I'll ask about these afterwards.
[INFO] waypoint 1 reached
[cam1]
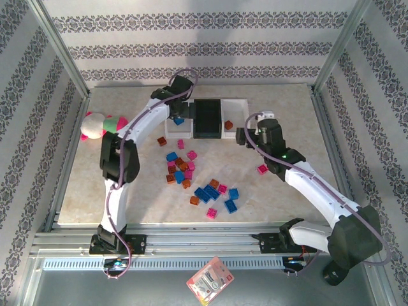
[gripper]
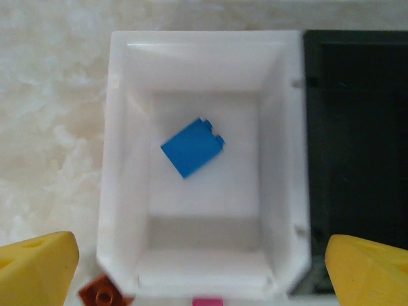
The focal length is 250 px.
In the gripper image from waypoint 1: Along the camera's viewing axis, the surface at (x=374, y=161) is 8.7 inches out.
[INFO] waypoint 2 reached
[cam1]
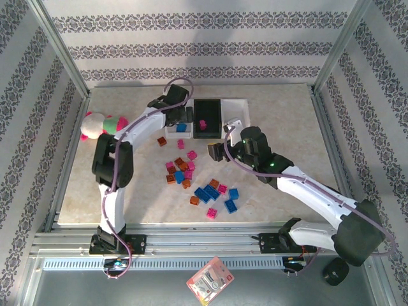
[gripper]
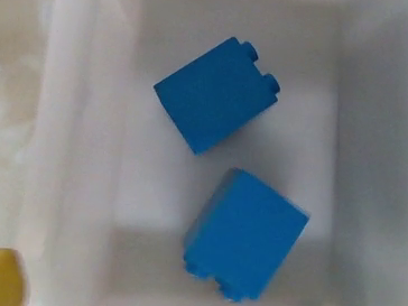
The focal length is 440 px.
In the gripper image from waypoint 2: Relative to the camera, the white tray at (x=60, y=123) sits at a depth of 4.9 inches.
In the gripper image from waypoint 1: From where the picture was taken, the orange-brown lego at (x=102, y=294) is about 7.8 inches away.
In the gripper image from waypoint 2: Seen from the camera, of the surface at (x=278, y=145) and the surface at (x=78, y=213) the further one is the surface at (x=278, y=145).
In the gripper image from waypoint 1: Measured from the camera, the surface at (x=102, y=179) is 5.9 inches away.
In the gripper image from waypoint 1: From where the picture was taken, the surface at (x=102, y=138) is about 9.1 inches away.
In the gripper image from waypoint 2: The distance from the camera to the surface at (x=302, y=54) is 8.1 inches.
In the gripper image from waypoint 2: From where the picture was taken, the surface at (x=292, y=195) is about 7.9 inches away.
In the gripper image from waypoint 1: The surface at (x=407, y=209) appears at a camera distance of 8.3 inches.
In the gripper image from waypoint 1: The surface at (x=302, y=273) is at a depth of 6.0 inches.
